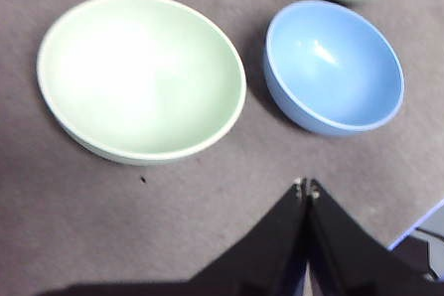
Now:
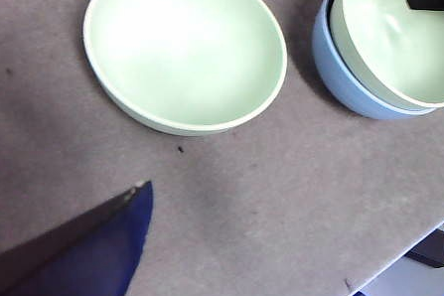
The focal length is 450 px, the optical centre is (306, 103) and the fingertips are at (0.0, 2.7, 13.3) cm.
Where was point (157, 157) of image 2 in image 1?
[119, 189]
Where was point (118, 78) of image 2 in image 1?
[75, 113]
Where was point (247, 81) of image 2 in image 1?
[208, 106]
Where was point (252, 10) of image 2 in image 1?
[209, 37]
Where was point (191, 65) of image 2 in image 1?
[151, 94]
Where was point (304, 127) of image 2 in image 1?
[268, 147]
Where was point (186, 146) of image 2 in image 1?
[148, 176]
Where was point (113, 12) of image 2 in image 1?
[69, 48]
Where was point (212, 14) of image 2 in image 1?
[170, 44]
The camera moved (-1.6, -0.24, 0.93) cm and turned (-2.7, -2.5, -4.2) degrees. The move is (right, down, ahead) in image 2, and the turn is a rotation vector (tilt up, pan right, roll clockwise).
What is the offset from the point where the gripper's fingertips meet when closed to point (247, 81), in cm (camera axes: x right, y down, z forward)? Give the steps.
In image 1: (208, 106)
Lens distortion: small
Without the rotation = (208, 106) rotated by (2.7, 2.5, 4.2) degrees = (229, 78)
Shift in x = 229 − 247 = -18 px
Pixels from centre = 229 − 306 = -77 px
Depth = (focal length × move right − pixels from centre × move ahead) / shift = (450 × (-1.6) − (-77) × 0.93) / (-18) = (-720 − (-71.61)) / (-18) = -648.39 / (-18) = 36.0 cm
Right of the camera = (x − centre x) × depth / focal length = (247 − 306) × 36.0 / 450 = -4.7 cm
Down from the camera = (y − centre y) × depth / focal length = (81 − 103) × 36.0 / 450 = -1.8 cm
Offset = (right, down, depth) − fingertips = (-4.7, -1.8, 36.0) − (0.0, 2.7, 13.3) = (-4.7, -4.5, 22.7) cm
Is that point where the fingertips would close? no
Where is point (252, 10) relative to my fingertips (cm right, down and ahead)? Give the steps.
In image 1: (209, 37)
Lens distortion: small
Without the rotation = (209, 37) rotated by (2.7, 2.5, 4.2) degrees = (234, 10)
Shift in x = 234 − 252 = -18 px
Pixels from centre = 234 − 306 = -72 px
Depth = (focal length × move right − pixels from centre × move ahead) / shift = (450 × (-1.6) − (-72) × 0.93) / (-18) = (-720 − (-66.96)) / (-18) = -653.04 / (-18) = 36.3 cm
Right of the camera = (x − centre x) × depth / focal length = (252 − 306) × 36.3 / 450 = -4.4 cm
Down from the camera = (y − centre y) × depth / focal length = (10 − 103) × 36.3 / 450 = -7.5 cm
Offset = (right, down, depth) − fingertips = (-4.4, -7.5, 36.3) − (0.0, 2.7, 13.3) = (-4.4, -10.2, 23.0) cm
Is that point where the fingertips would close? no
